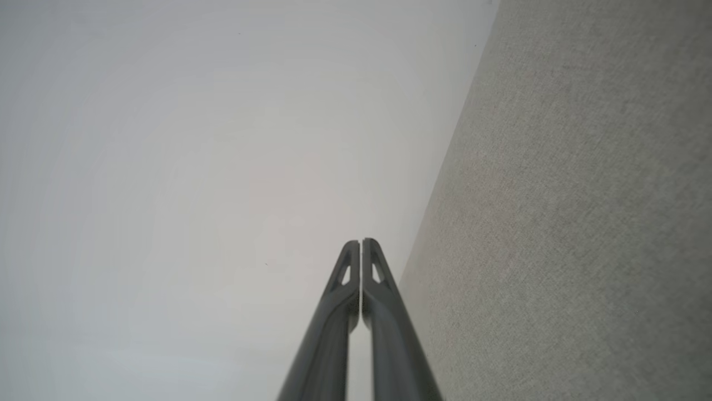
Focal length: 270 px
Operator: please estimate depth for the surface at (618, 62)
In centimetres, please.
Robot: 14.4
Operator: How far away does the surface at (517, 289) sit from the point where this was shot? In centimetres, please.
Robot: 20.6
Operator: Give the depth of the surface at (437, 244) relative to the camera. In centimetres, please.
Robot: 38.0
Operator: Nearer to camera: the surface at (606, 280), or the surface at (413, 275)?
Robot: surface at (606, 280)
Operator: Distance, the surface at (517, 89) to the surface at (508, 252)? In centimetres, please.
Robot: 14.3
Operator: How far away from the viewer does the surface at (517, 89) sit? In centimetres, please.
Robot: 23.9
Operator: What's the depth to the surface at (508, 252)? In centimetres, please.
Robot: 22.1
